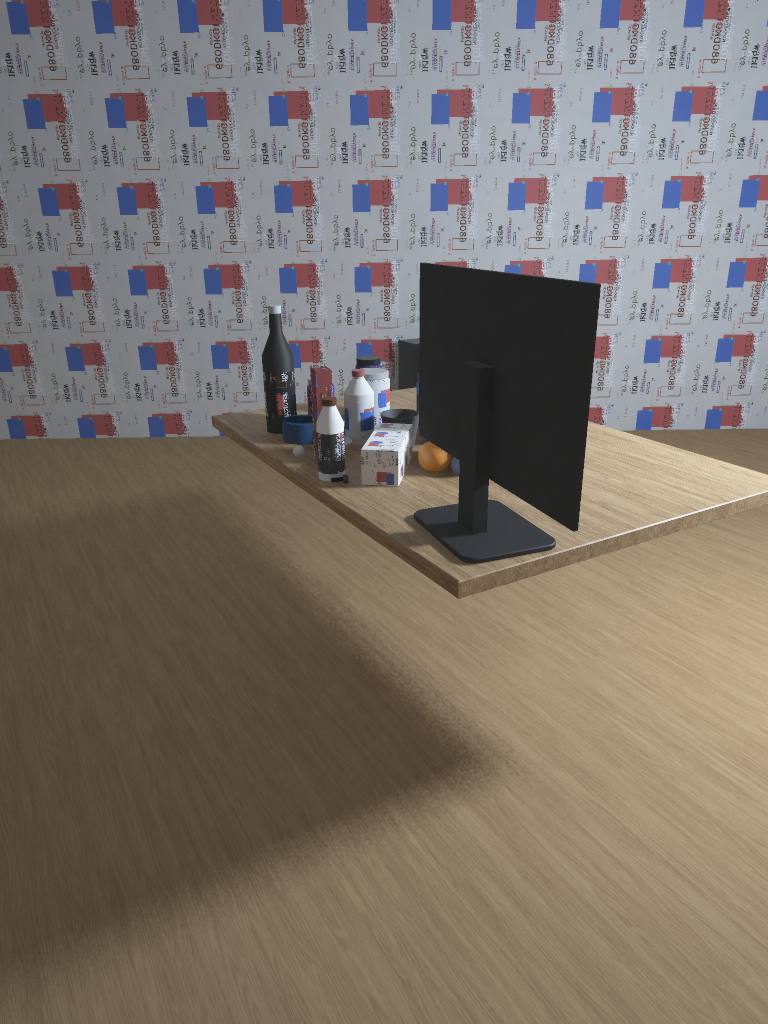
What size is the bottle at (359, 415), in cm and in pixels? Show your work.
Actual span ≈ 17.0 cm
Endpoints: (359, 369), (359, 444)
Apparent span = 444 − 369 = 75 px
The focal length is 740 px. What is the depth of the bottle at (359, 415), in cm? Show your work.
Depth = focal length × actual span / apparent span = 740 × 17.0 / 75 = 167.7 cm
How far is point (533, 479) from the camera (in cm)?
104.9
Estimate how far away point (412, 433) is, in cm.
165.2
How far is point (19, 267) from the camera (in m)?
3.81
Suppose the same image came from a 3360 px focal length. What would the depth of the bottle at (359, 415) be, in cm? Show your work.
Depth = focal length × actual span / apparent span = 3360 × 17.0 / 75 = 761.6 cm
